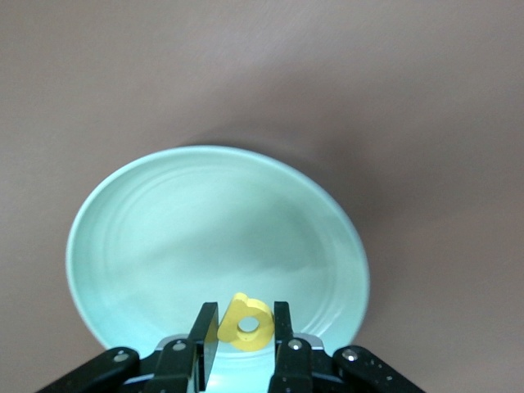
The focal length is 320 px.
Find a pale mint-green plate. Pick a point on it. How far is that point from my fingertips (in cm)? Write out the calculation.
Where the fingertips would meet: at (244, 320), depth: about 16.4 cm
Pale mint-green plate: at (191, 225), depth: about 21.3 cm
Forward = object depth - fingertip depth = 21.3 - 16.4 = 4.9 cm
Right of the fingertips: about -3.8 cm
Down from the fingertips: about -4.5 cm
Distance = sqrt(forward^2 + right^2 + down^2) = sqrt(4.9^2 + (-3.8)^2 + (-4.5)^2) = 7.7 cm
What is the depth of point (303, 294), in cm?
22.5
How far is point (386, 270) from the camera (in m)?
0.223
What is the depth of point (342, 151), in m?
0.195
